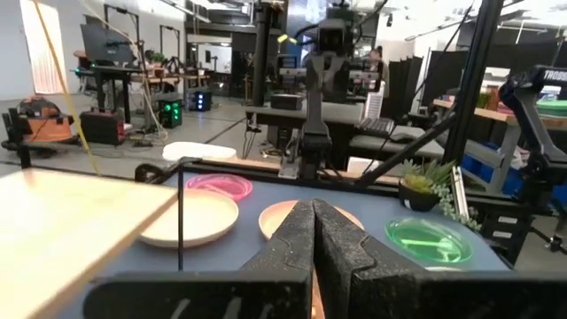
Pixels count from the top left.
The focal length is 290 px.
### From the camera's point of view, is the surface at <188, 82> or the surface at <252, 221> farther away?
The surface at <188, 82>.

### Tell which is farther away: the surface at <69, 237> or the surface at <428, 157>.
The surface at <428, 157>.

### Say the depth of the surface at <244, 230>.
21.1 inches.

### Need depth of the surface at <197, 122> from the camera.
217.9 inches.

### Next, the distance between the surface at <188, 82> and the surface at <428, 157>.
211.7 inches.

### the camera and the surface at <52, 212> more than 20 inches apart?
No.

